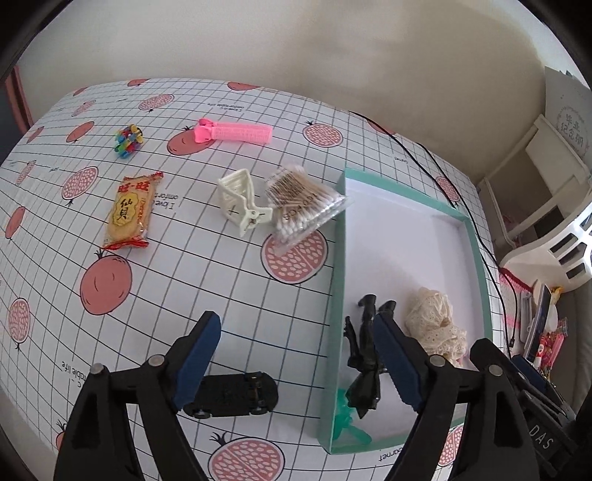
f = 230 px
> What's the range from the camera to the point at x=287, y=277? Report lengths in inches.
8.4in
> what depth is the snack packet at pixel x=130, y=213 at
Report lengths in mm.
177mm
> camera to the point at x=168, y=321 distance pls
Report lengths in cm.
17.2cm
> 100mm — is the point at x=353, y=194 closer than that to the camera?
no
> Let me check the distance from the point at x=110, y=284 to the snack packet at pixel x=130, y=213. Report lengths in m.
0.074m
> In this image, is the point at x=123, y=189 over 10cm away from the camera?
yes
